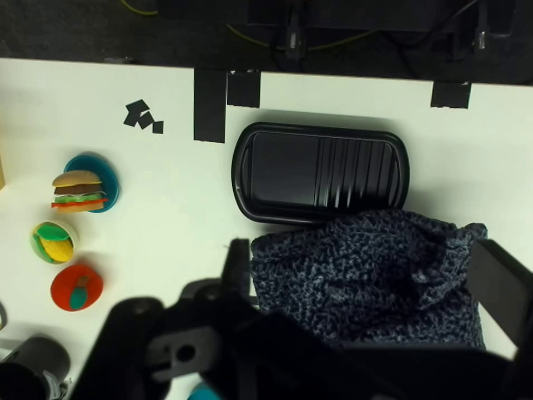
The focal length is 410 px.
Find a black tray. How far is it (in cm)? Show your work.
Position in the image: (282, 166)
Edges: (231, 170), (409, 182)
Apparent size = √((409 − 231)² + (182 − 170)²) = 178 px
Actual size ≈ 26.3 cm
Distance from the camera = focal length × actual size ÷ apparent size = 410 × 26.3 ÷ 178 = 60.6 cm
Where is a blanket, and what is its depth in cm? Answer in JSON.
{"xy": [333, 278], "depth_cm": 55.8}
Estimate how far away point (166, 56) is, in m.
1.462
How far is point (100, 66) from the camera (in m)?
0.630
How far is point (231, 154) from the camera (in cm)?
64.2
